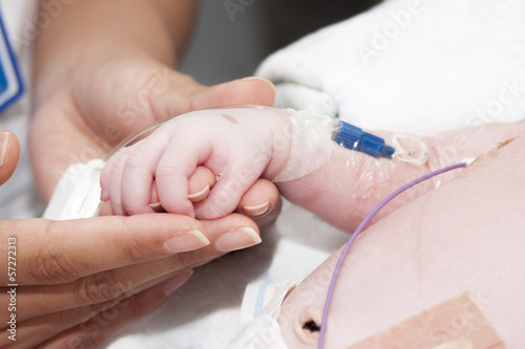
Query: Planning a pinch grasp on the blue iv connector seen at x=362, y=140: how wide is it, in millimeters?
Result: Somewhere near 6 millimeters.
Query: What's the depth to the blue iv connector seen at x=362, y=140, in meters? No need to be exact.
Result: Looks like 0.22 meters.
